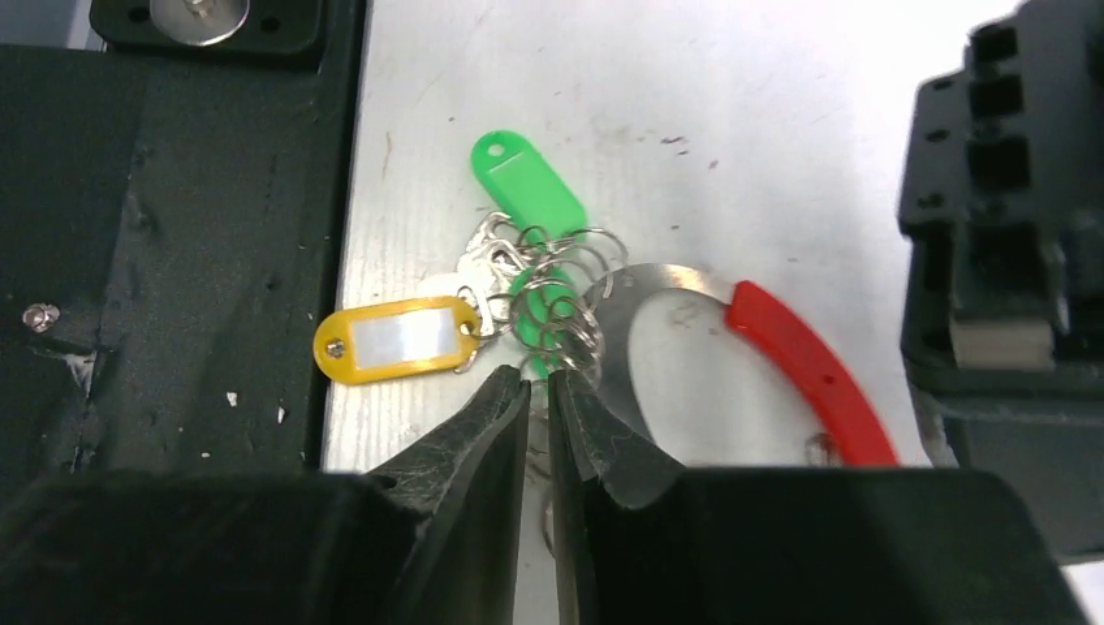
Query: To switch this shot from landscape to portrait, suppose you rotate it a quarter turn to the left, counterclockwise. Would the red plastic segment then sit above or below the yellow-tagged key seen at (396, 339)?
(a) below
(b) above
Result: (b)
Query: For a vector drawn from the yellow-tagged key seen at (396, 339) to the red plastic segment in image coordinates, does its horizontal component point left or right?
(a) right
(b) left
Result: (a)
